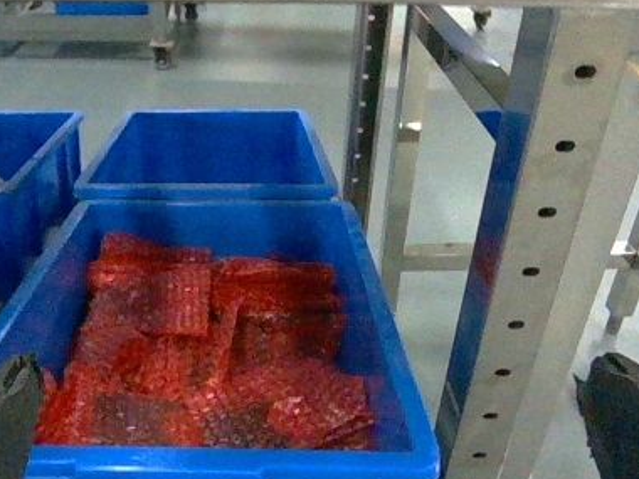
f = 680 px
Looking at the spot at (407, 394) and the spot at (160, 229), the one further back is the spot at (160, 229).
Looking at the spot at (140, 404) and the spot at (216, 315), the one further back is the spot at (216, 315).
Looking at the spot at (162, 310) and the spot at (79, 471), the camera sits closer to the spot at (79, 471).
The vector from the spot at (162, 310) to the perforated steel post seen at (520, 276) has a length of 398 millimeters.
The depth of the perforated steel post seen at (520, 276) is 503 millimeters.
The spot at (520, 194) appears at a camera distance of 464 millimeters.
